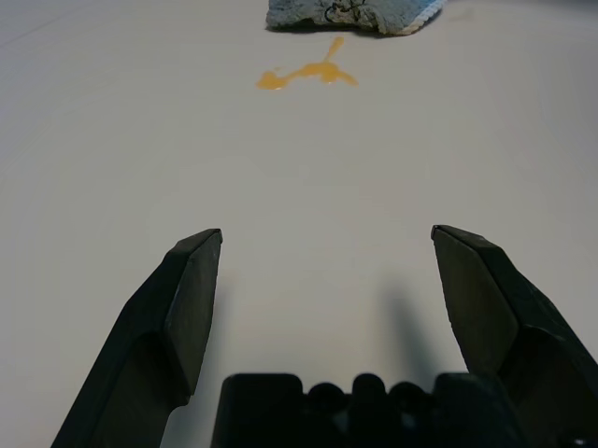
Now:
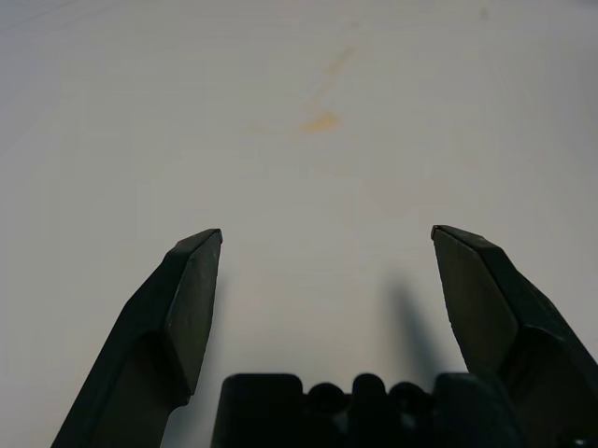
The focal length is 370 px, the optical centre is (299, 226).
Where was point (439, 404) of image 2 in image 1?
on the gripper
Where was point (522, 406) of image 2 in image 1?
on the gripper
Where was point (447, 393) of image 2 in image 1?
on the gripper
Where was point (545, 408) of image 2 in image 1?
on the gripper
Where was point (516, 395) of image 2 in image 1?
on the gripper
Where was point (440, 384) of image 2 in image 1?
on the gripper
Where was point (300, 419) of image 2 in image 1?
on the gripper
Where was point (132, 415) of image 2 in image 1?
on the gripper
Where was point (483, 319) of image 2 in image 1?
on the gripper
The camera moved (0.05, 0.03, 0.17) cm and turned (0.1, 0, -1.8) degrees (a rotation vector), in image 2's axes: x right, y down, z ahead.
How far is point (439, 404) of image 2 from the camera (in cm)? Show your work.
In image 1: it moves with the camera, so can't triangulate
Depth by eye ≈ 6.2 cm
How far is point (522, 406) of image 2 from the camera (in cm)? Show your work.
In image 1: it moves with the camera, so can't triangulate
Depth by eye ≈ 8.0 cm
